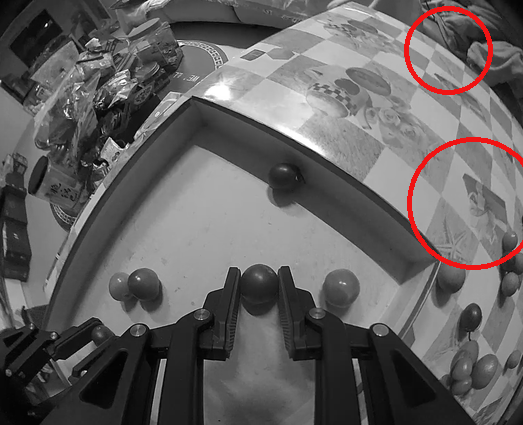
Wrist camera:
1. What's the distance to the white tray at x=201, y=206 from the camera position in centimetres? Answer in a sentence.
In camera coordinates, the white tray at x=201, y=206 has a depth of 15.0cm.
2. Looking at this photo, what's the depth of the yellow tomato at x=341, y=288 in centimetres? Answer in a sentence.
From the lens, the yellow tomato at x=341, y=288 is about 10.6cm away.
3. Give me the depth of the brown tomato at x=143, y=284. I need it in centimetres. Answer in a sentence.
The range from the camera to the brown tomato at x=143, y=284 is 11.7cm.
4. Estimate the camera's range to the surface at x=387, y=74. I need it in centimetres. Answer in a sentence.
Seen from the camera, the surface at x=387, y=74 lies at a depth of 17.5cm.
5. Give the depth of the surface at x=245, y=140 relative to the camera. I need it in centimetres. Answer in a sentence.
From where the picture was taken, the surface at x=245, y=140 is about 15.1cm away.
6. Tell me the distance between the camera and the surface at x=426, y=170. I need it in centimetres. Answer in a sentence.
Along the camera's viewing axis, the surface at x=426, y=170 is 14.0cm out.
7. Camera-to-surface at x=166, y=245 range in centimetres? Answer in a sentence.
The scene depth at the surface at x=166, y=245 is 14.3cm.
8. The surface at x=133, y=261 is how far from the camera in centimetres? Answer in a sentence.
The image puts the surface at x=133, y=261 at a depth of 14.2cm.
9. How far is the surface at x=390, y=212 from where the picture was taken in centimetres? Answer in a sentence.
From where the picture was taken, the surface at x=390, y=212 is about 10.6cm away.
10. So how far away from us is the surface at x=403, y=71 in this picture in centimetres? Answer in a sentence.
The camera sees the surface at x=403, y=71 at a depth of 17.6cm.
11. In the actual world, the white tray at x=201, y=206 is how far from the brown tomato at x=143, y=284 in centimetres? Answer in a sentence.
The real-world distance between the white tray at x=201, y=206 and the brown tomato at x=143, y=284 is approximately 6.9cm.
